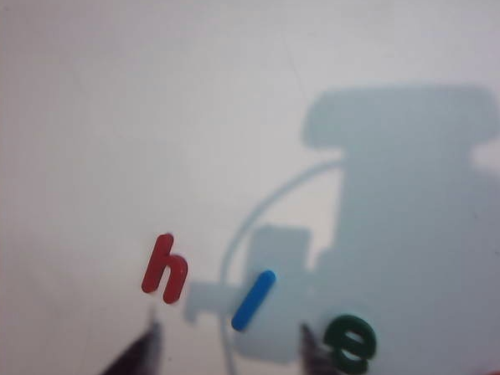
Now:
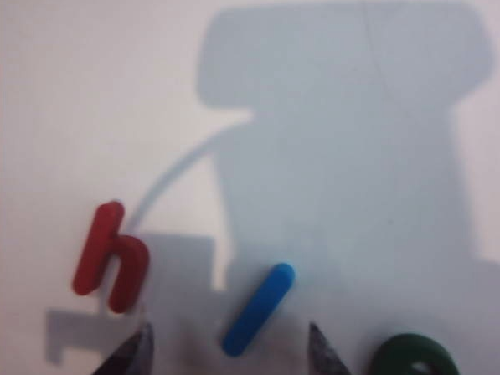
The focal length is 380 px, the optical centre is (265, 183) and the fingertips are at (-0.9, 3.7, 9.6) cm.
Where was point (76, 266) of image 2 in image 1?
[144, 274]
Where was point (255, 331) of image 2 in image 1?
[251, 315]
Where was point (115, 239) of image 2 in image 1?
[168, 256]
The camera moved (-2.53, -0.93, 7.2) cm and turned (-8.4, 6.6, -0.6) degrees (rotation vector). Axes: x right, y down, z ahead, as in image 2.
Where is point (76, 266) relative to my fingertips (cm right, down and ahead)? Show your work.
Match in image 1: (144, 274)
Lens distortion: small
Without the rotation = (144, 274) rotated by (8.4, -6.6, 0.6) degrees = (97, 218)
Disparity in y = 218 - 266 = -48 px
Pixels from centre = 218 - 183 = 35 px
Depth = (focal length * move down - pixels from centre * move ahead) / disparity = (380 * (-0.93) - 35 * 7.2) / (-48) = (-353.4 - 252) / (-48) = -605.4 / (-48) = 12.6 cm
Right of the camera = (x - centre x) * depth / focal length = (76 - 265) * 12.6 / 380 = -6.3 cm
Down from the camera = (y - centre y) * depth / focal length = (266 - 183) * 12.6 / 380 = 2.8 cm
From the fingertips = (right, down, depth) - fingertips = (-6.3, 2.8, 12.6) - (-0.9, 3.7, 9.6) = (-5.4, -0.9, 3.0) cm
Is that point where the fingertips would close? no
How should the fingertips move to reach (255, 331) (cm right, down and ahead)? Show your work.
Match in image 1: (251, 315)
Lens distortion: small
Without the rotation = (251, 315) rotated by (8.4, -6.6, 0.6) degrees = (207, 256)
Disparity in y = 256 - 331 = -75 px
Pixels from centre = 256 - 183 = 73 px
Depth = (focal length * move down - pixels from centre * move ahead) / disparity = (380 * (-0.93) - 73 * 7.2) / (-75) = (-353.4 - 525.6) / (-75) = -879 / (-75) = 11.7 cm
Right of the camera = (x - centre x) * depth / focal length = (255 - 265) * 11.7 / 380 = -0.3 cm
Down from the camera = (y - centre y) * depth / focal length = (331 - 183) * 11.7 / 380 = 4.6 cm
From the fingertips = (right, down, depth) - fingertips = (-0.3, 4.6, 11.7) - (-0.9, 3.7, 9.6) = (0.6, 0.9, 2.1) cm
Is that point where the fingertips would close? maybe
